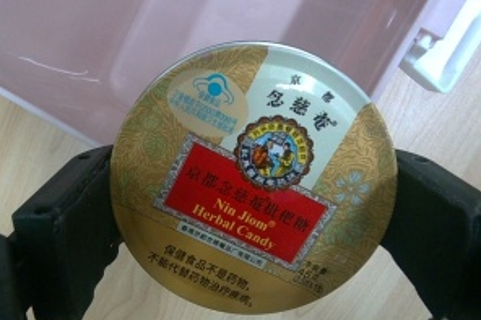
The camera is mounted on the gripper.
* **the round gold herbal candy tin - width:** 7 centimetres
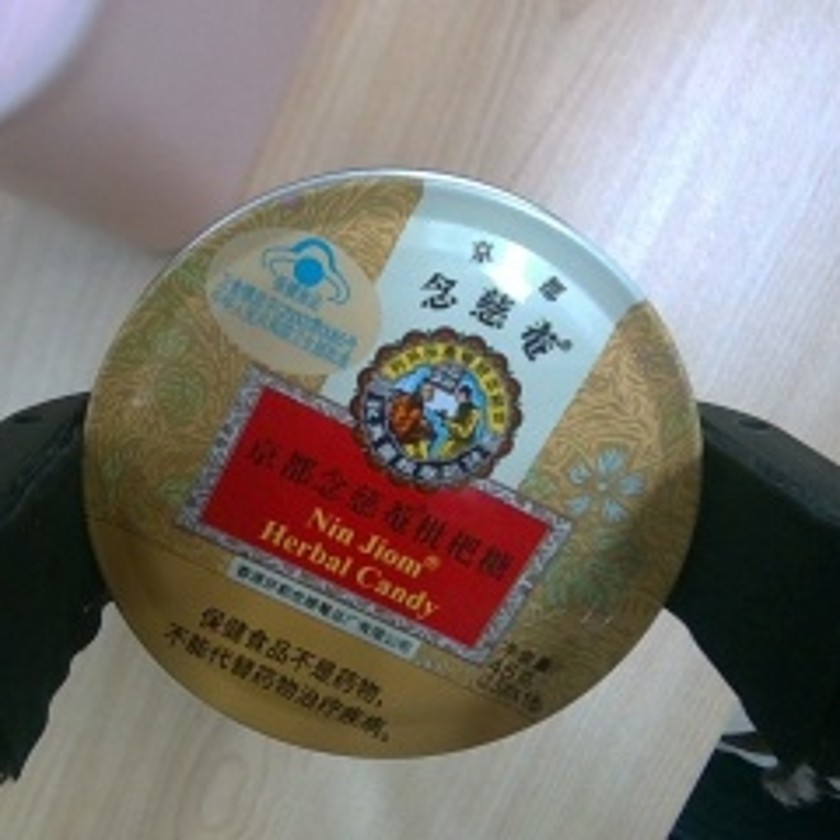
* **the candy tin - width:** 7 centimetres
